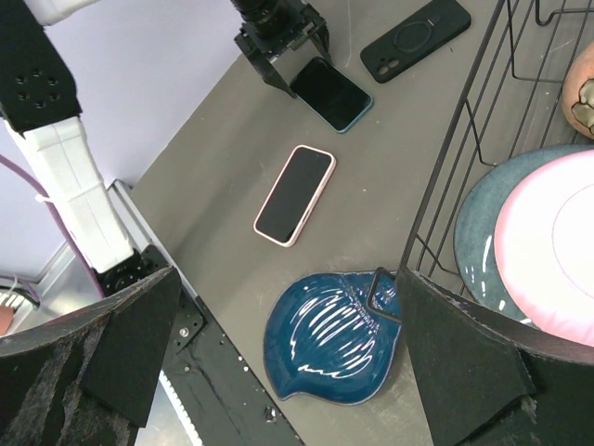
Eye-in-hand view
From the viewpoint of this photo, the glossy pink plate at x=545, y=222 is 0.329 m away.
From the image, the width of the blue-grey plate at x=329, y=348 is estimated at 0.164 m.
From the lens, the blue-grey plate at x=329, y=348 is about 0.427 m away.
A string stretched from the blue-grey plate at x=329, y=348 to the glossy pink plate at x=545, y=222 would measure 0.259 m.
